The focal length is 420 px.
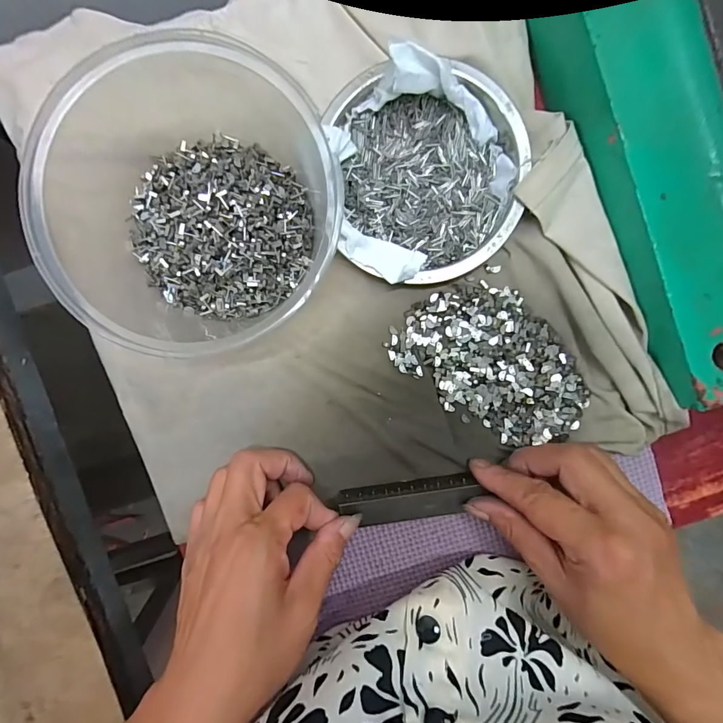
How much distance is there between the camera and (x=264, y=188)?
0.238m

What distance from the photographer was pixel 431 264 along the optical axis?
0.813 feet

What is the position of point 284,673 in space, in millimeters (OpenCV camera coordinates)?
(-35, 143, 192)

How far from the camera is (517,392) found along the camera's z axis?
25.6cm

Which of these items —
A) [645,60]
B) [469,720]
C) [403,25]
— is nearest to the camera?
[469,720]

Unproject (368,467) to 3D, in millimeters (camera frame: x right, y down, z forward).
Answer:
(4, 67, 264)

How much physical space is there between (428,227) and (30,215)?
19.8cm

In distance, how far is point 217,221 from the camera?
233 millimetres

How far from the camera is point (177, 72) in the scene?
0.634 feet

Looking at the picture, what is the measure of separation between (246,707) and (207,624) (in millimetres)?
37

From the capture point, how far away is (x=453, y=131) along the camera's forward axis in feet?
0.815

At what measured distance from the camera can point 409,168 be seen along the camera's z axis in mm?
249

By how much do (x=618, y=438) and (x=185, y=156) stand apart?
30.5cm

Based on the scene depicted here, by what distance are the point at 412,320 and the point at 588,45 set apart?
0.165 meters

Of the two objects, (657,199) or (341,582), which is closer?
(657,199)

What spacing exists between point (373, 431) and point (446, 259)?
11.4 centimetres

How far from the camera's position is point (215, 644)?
186mm

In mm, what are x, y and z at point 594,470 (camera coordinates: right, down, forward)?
(117, 55, 210)

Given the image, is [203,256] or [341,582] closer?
[203,256]

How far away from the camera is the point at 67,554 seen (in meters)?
0.243

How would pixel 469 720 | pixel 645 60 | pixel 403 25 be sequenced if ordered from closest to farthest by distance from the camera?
pixel 469 720, pixel 645 60, pixel 403 25

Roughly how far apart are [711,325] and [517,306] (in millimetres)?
95

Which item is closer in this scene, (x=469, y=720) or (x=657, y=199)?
(x=469, y=720)
